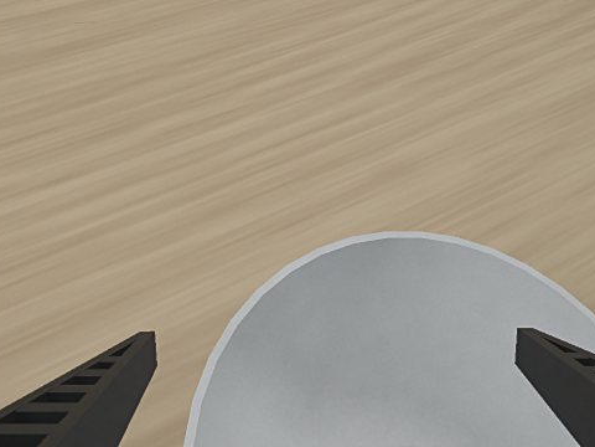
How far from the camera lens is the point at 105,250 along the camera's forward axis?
237mm

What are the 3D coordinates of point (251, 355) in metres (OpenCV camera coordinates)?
(-0.018, 0.049, 0.192)

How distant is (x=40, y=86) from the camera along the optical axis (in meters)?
0.280

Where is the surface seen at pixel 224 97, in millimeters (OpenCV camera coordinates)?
(-42, -72, 294)

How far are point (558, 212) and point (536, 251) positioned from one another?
3.1 cm

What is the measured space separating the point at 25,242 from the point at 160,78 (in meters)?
0.120

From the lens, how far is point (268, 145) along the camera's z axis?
0.280 meters

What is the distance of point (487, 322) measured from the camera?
0.221 meters

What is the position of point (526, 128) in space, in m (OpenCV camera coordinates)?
(0.137, -0.057, 0.313)

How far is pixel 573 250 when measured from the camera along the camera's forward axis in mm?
272

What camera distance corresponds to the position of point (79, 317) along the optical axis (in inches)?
8.64

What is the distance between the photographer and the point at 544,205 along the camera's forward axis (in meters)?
0.285

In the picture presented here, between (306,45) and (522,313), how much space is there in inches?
8.07

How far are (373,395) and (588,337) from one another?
0.283 ft

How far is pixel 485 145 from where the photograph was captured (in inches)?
11.86

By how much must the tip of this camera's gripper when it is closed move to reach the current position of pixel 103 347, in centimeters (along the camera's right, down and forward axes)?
(-9.2, 1.8, 7.1)

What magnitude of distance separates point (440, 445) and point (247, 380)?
3.35 inches

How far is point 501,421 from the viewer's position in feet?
0.710

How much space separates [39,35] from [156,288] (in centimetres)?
18.0
